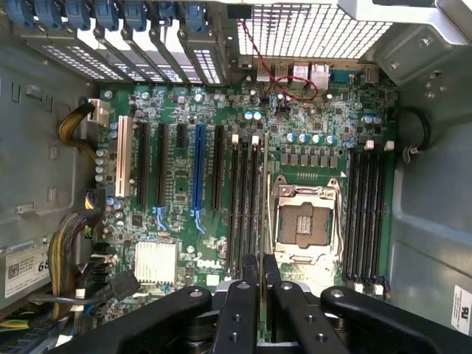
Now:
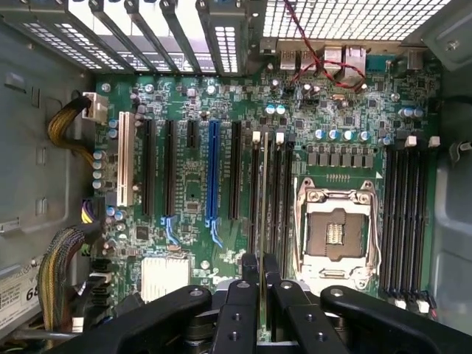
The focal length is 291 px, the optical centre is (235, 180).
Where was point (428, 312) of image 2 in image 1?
[382, 294]
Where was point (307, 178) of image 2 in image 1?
[280, 176]
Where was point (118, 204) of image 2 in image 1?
[116, 195]
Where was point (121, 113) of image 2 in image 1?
[120, 117]
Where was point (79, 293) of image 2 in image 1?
[81, 272]
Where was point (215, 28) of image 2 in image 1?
[194, 51]
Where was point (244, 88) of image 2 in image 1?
[227, 96]
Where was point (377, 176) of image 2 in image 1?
[342, 175]
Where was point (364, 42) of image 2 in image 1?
[327, 59]
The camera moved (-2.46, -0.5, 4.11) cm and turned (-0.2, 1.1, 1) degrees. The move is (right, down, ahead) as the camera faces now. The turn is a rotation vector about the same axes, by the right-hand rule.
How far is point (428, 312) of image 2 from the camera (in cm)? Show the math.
Match in image 1: (382, 294)
Lens distortion: small
Corrected for the turn = (382, 294) rotated by (0.2, -1.1, -1) degrees = (377, 289)
Disparity in x = 377 - 428 = -51 px
Pixels from centre = 377 - 235 = 142 px
Depth = (focal length · move right - pixels from centre · move ahead) / disparity = (291 · (-2.46) - 142 · 4.11) / (-51) = (-715.86 - 583.62) / (-51) = -1299.48 / (-51) = 25.5 cm
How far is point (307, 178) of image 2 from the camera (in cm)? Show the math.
Match in image 1: (280, 176)
Lens distortion: small
Corrected for the turn = (280, 176) rotated by (0.2, -1.1, -1) degrees = (274, 174)
Disparity in x = 274 - 307 = -33 px
Pixels from centre = 274 - 235 = 39 px
Depth = (focal length · move right - pixels from centre · move ahead) / disparity = (291 · (-2.46) - 39 · 4.11) / (-33) = (-715.86 - 160.29) / (-33) = -876.15 / (-33) = 26.6 cm
